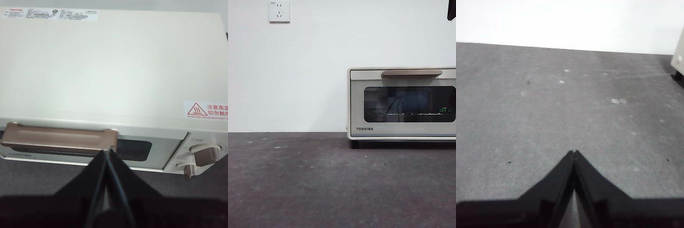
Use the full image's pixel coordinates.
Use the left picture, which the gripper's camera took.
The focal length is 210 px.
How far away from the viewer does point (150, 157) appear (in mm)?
332

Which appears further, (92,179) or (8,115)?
(8,115)

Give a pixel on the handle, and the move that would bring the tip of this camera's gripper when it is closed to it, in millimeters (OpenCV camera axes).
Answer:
[59, 138], offset (-59, 2, 111)

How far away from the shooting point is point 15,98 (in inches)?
10.02

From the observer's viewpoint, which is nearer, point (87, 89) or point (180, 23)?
point (87, 89)

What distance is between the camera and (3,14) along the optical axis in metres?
0.33

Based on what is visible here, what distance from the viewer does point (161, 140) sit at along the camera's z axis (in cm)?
26.6

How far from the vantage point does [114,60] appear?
28.4 cm

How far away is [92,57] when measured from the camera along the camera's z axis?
0.940 feet

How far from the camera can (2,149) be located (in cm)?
35.2

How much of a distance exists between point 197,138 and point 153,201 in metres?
0.21

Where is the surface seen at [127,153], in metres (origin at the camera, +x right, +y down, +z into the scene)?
(0.020, 0.060, 0.322)

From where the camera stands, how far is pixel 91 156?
0.33 meters

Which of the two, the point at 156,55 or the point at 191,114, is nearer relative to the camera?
the point at 191,114

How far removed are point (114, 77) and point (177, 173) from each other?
218 mm

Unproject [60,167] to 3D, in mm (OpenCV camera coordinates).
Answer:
(-104, 104, 418)

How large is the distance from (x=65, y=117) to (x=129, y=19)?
0.607ft
